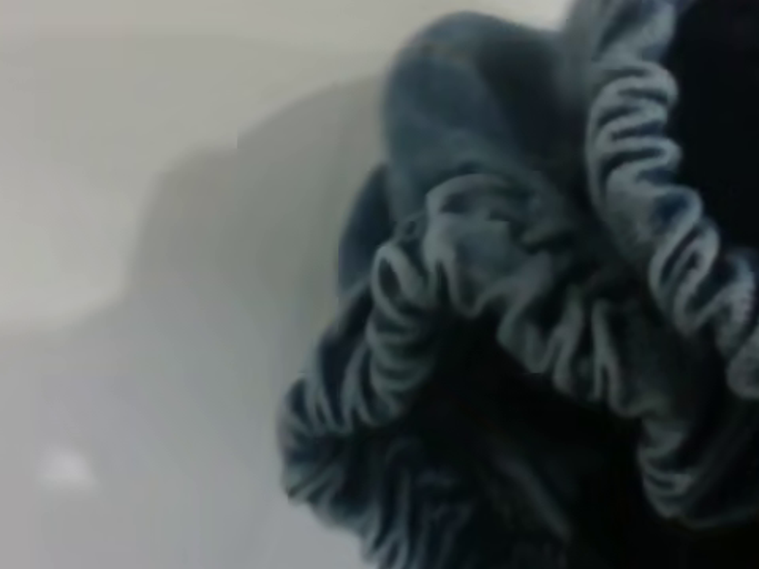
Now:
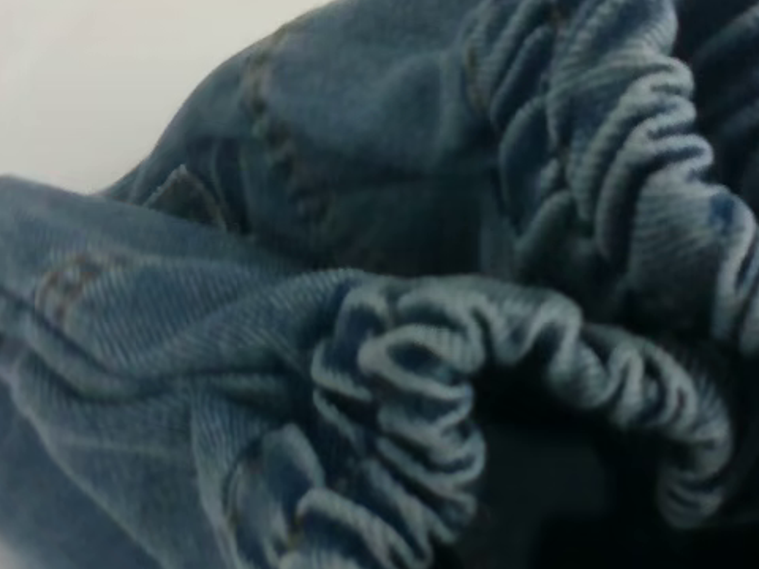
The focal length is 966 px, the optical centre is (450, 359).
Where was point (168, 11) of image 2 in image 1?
out of view
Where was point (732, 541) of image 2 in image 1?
on the gripper
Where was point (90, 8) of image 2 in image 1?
out of view
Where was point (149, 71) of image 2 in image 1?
out of view
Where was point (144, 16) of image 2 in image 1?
out of view
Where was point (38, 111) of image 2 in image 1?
out of view
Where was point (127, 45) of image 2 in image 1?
out of view
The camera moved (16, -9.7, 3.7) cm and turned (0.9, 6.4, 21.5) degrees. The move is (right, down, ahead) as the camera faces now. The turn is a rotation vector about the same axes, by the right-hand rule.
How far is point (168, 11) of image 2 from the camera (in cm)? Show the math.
Match in image 1: out of view, so can't triangulate
Depth ≈ 38.5 cm
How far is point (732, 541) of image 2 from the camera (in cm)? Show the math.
Match in image 1: it moves with the camera, so can't triangulate
Depth ≈ 11.4 cm
